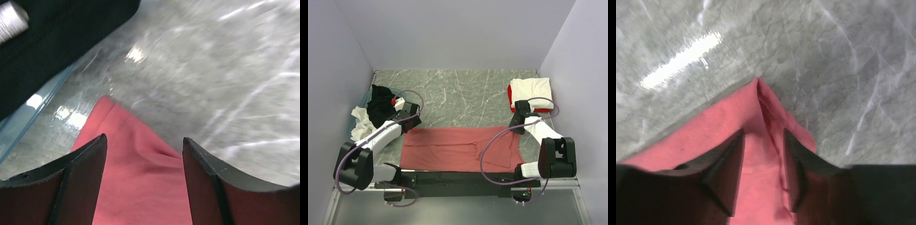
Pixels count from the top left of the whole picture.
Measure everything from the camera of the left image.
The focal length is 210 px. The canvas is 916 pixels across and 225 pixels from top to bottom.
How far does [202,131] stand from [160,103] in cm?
5.2

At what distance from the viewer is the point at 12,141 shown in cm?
11.4

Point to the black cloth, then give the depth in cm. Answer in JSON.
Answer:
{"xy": [63, 31], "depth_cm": 9.7}

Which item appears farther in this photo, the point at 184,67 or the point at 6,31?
the point at 184,67

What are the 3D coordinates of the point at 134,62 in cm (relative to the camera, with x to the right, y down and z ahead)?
(-1.4, -4.5, 18.8)

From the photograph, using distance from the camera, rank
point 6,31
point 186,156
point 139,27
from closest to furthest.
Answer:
point 6,31 < point 186,156 < point 139,27

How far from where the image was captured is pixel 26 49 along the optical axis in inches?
3.94

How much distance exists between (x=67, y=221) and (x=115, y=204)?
0.14 metres

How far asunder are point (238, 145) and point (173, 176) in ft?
0.25

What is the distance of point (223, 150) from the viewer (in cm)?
21.2

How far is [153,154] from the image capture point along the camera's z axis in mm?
204

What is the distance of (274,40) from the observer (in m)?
0.20

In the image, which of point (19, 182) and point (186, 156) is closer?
point (19, 182)

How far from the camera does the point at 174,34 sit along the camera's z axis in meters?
0.19

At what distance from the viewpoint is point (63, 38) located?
9.8 centimetres

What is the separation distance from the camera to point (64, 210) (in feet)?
0.26

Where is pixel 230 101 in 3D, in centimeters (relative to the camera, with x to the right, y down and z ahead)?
(8.0, -1.1, 20.4)

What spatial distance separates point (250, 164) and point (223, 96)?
0.270 feet
